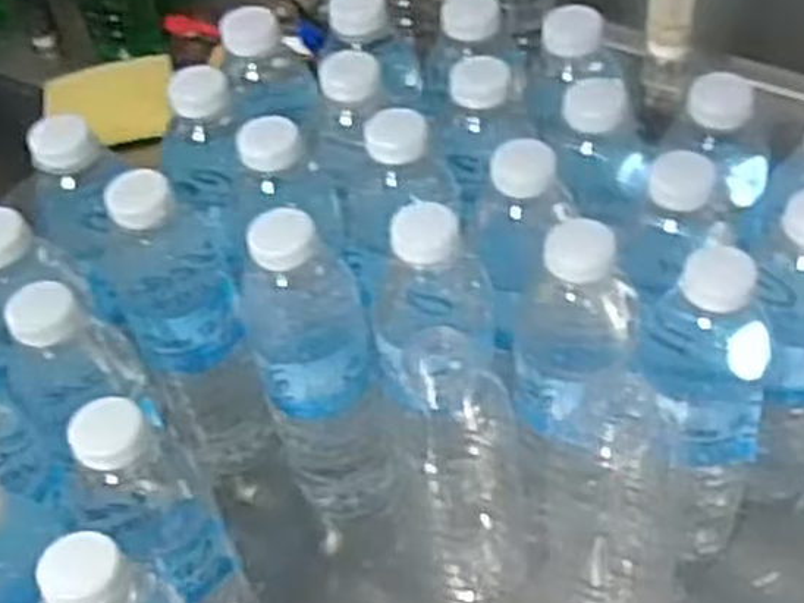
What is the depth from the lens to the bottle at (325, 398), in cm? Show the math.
Edges: (273, 207), (361, 522)
Real size across the view: about 17.2 cm
Size in pixels = sqrt((361 - 273)^2 + (522 - 207)^2) = 327 px
Focal length: about 1130 px
Depth = focal length * real size / size in pixels = 1130 * 17.2 / 327 = 59.4 cm
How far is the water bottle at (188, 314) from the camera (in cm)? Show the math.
Edges: (128, 171), (254, 495)
Real size across the view: about 18.9 cm
Size in pixels = sqrt((254 - 128)^2 + (495 - 171)^2) = 348 px
Depth = focal length * real size / size in pixels = 1130 * 18.9 / 348 = 61.4 cm
